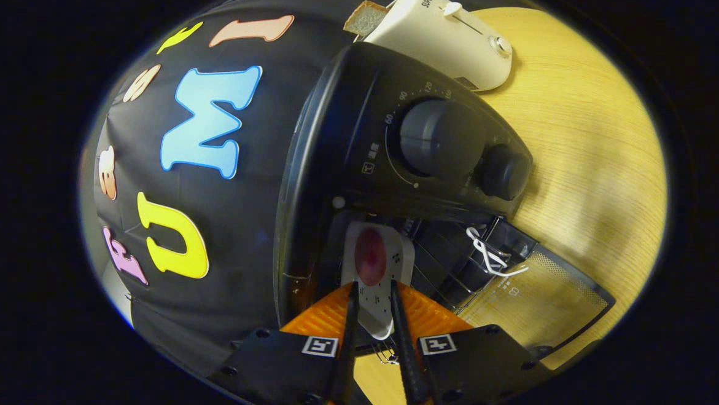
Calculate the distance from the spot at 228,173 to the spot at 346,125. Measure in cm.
49.2
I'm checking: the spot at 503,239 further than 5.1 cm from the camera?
Yes.
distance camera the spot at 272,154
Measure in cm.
45.4
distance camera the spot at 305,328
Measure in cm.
7.7
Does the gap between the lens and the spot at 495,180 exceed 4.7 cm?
Yes.
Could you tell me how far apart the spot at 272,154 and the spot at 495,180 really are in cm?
48.5
